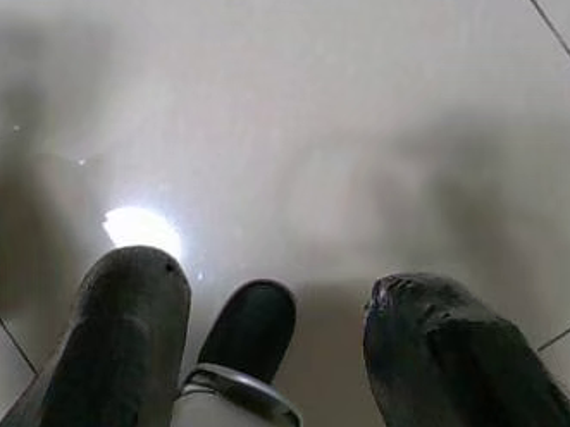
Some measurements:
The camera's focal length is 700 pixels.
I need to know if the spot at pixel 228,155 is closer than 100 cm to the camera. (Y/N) Y
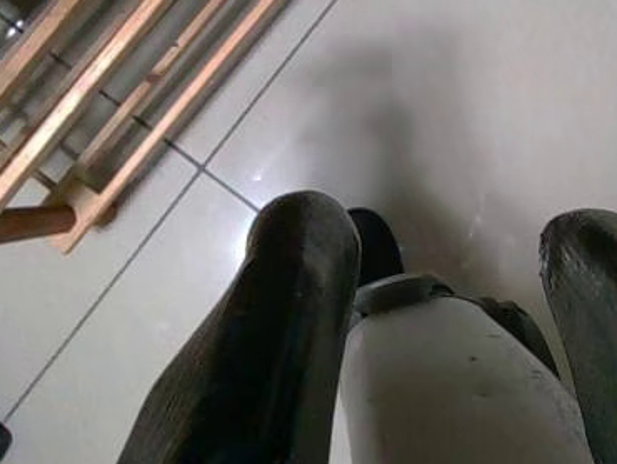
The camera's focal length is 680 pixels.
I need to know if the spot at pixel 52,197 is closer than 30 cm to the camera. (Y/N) N
